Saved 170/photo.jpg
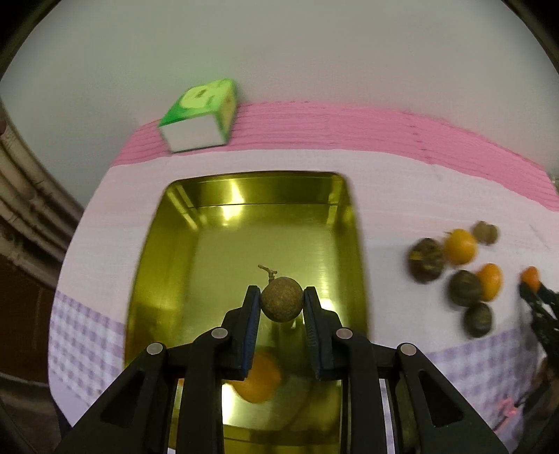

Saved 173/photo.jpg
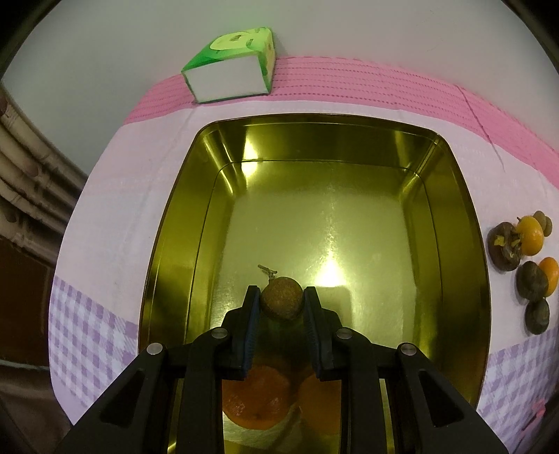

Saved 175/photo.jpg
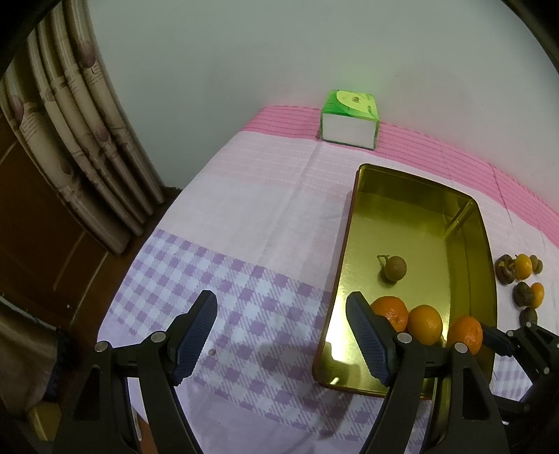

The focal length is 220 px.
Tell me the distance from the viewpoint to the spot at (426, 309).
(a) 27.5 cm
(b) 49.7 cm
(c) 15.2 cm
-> c
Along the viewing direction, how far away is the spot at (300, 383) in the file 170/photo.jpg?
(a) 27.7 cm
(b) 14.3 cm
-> b
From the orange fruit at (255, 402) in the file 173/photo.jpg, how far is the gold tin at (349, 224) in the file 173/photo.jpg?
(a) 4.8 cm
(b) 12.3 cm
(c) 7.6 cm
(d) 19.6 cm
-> b
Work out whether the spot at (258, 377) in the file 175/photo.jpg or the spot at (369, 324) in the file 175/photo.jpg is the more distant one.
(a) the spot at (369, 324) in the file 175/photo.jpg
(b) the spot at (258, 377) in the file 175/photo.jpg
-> b
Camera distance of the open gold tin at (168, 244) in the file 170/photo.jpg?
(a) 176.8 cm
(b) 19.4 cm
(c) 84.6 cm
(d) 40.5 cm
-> b
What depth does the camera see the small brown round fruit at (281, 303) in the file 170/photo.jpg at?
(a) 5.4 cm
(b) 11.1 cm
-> b
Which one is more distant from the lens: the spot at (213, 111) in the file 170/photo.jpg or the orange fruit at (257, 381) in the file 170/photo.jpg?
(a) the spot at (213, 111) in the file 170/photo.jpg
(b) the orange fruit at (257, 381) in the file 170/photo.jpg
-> a
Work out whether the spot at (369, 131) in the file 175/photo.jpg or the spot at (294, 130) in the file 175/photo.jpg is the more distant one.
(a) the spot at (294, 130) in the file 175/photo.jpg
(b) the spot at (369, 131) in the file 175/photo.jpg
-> a
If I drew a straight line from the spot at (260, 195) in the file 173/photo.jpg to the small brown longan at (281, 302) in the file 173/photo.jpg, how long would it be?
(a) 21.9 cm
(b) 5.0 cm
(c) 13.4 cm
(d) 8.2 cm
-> d
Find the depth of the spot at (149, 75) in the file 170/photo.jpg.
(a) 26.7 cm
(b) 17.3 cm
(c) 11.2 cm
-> a
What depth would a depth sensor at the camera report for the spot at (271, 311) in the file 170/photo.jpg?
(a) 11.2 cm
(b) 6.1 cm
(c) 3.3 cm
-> a
